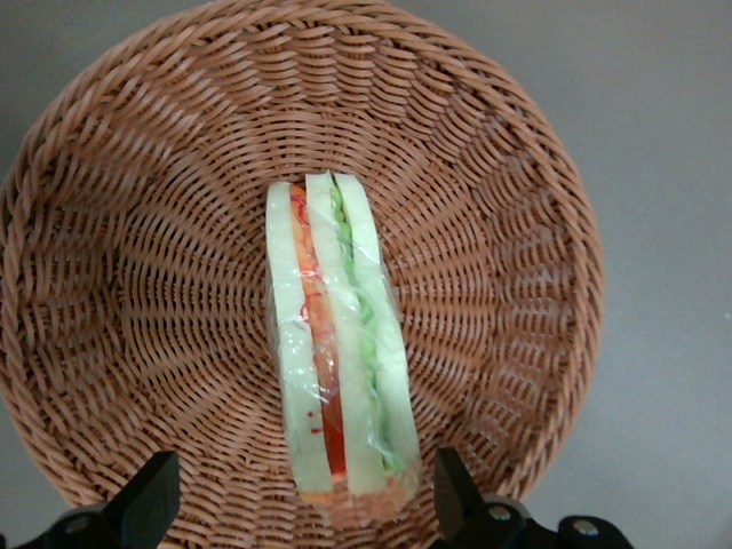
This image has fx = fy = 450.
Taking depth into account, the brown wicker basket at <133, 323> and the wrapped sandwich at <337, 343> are 14.7 cm apart.
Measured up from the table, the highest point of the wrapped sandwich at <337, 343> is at 12.0 cm.
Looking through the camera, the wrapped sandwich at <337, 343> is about 16.5 cm away.
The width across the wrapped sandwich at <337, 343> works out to 4.9 cm.
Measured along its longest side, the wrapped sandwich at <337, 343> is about 15.6 cm.
